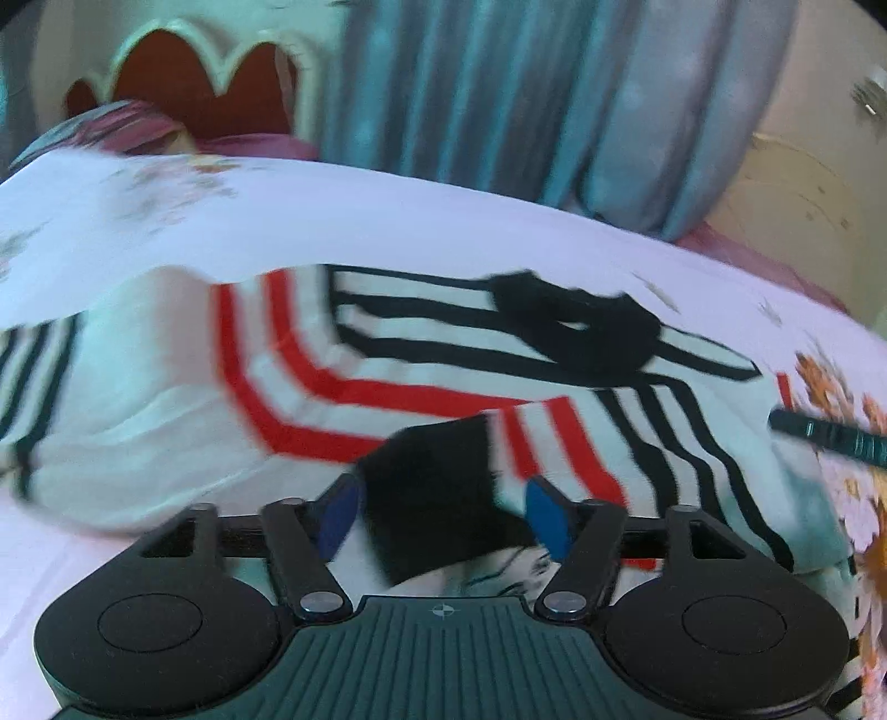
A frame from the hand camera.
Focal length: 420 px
- In camera depth, does carrying the black collar to the red scalloped headboard at (x=183, y=78) take it farther from the lens or closer to the lens?
= farther
- When the black collar is moved to the black cuff, does it go right or left in the photo?
= left
- Is the black cuff on the right-hand or left-hand side of the small white sweater at (x=166, y=421) in this picture?
= right
- Which side of the image should the red scalloped headboard at (x=183, y=78) move toward to become horizontally centred?
= right
- What depth direction, closer to the camera or farther from it, takes the small white sweater at (x=166, y=421) to the black collar?
= farther
- Does the width of the black cuff fall short of 10 cm? (Y/N)
= Y.
- Along the camera's depth axis, is the black collar closer or farther than the black cuff?
= farther
